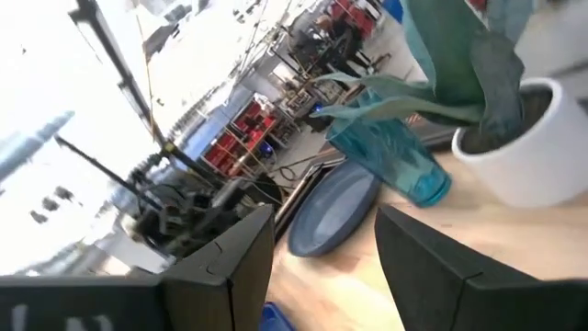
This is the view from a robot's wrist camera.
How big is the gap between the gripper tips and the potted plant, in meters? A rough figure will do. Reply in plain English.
The fingertips are 0.23 meters from the potted plant.

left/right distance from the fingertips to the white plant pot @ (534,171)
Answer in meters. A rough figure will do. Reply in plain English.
Something like 0.19 meters right.

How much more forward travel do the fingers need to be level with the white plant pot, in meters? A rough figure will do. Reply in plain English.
That'd be 0.14 meters.

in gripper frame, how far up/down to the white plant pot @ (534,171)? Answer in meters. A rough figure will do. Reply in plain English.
Shift 0.03 meters down.

